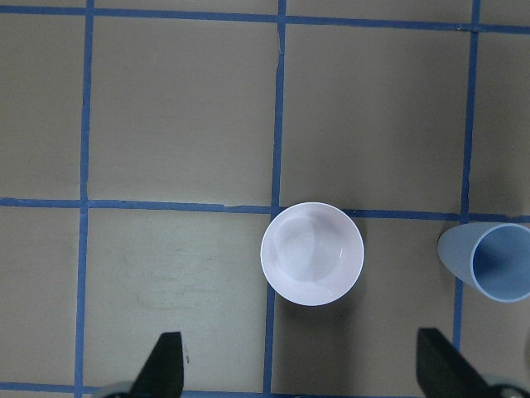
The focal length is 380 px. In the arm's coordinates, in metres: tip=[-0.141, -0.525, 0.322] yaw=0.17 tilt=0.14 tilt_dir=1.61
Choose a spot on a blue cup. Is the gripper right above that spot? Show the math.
Blue cup: at (486, 254)
Where the gripper would land: (275, 252)
Offset right in the picture ≈ 0.255 m
Offset up in the picture ≈ -0.005 m
Picture right, in the arm's axes = (cos(yaw), sin(yaw)) = (cos(0.17), sin(0.17)) = (0.986, 0.169)
Picture up, in the arm's axes = (-sin(yaw), cos(yaw)) = (-0.169, 0.986)
Move = offset right × picture right + offset up × picture up = 0.255 × (0.986, 0.169) + (-0.005) × (-0.169, 0.986) = (0.252, 0.038) m
New position = tip + move = (-0.141, -0.525) + (0.252, 0.038) = (0.111, -0.487) m
Distance to move = √(0.252² + 0.038²) = 0.255 m
Lined up (within 0.02 m)? 0.255 ≥ 0.02, so no
